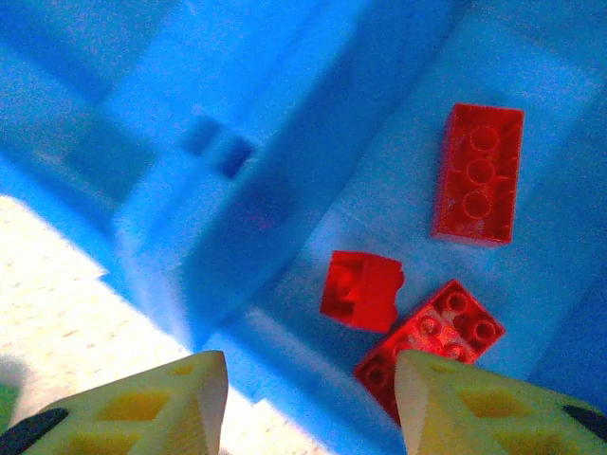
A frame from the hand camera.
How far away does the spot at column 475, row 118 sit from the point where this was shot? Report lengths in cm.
about 17.7cm

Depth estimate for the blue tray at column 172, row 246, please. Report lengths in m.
about 0.090m

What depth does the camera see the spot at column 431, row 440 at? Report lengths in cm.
about 7.0cm

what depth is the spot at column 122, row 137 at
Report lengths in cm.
about 22.2cm

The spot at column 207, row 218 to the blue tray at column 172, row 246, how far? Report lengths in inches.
about 0.4in

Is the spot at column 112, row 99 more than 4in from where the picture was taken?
yes

